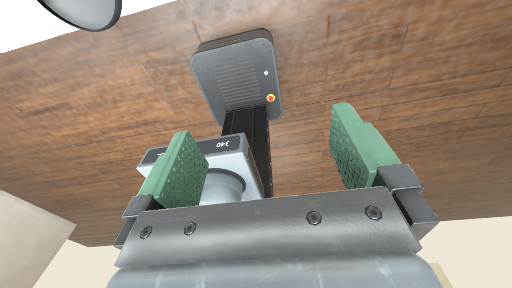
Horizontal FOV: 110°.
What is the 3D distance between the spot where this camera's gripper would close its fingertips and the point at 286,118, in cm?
141.3

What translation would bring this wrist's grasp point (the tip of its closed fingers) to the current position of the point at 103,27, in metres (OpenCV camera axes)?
(-0.249, -0.184, 0.162)

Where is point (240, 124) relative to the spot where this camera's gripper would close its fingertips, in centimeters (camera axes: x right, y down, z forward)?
(-9.1, -10.6, 89.4)

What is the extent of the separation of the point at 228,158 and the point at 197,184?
33.3 centimetres

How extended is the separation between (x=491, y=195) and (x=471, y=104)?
185.9 cm

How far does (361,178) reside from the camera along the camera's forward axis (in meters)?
0.082

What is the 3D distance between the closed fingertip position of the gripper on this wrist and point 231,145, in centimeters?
34.5

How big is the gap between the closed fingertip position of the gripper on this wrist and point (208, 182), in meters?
0.373

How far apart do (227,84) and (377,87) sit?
3.520ft

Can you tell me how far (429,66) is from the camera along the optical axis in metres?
1.205

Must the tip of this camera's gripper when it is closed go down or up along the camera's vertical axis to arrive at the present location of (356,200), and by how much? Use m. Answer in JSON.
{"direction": "down", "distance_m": 0.022}

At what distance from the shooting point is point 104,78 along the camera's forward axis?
4.209 feet

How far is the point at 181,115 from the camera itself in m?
1.496

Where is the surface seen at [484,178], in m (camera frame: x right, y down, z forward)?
(2.575, 0.389, 2.055)

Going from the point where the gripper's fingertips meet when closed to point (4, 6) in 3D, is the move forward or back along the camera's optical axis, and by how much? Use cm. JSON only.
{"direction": "forward", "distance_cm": 15.6}

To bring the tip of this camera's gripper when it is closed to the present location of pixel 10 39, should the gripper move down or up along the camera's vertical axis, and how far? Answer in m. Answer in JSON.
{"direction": "up", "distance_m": 0.180}

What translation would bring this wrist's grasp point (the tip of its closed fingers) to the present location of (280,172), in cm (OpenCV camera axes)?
(26.7, 31.8, 188.1)

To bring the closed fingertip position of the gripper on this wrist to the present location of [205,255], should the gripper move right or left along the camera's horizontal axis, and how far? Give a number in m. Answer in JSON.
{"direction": "left", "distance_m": 0.020}

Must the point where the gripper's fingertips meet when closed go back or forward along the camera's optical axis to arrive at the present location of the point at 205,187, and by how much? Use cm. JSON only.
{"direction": "forward", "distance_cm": 32.7}

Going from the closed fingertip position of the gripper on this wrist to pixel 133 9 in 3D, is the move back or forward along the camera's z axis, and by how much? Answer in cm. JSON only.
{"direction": "forward", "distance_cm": 15.7}
